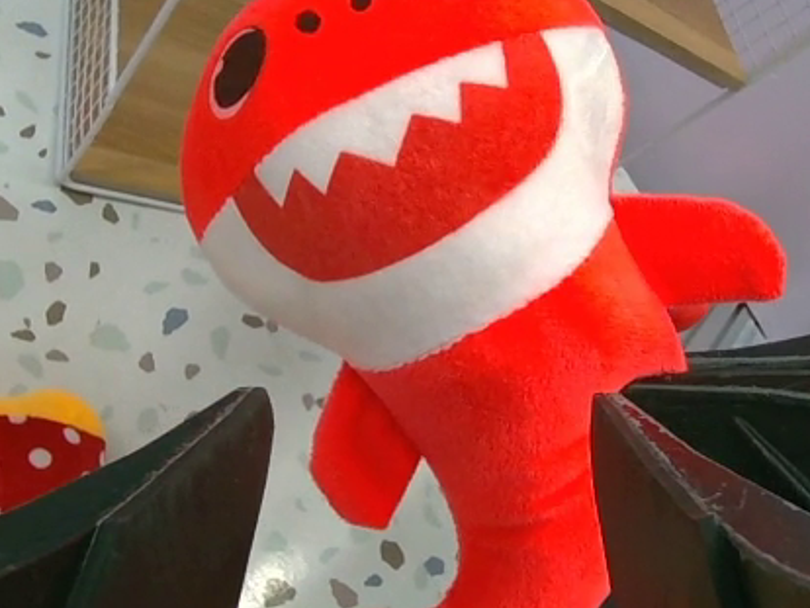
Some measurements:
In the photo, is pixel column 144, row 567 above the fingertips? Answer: no
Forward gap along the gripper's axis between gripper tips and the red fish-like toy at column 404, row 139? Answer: 47 mm
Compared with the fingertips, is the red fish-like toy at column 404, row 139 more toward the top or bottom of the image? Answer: top
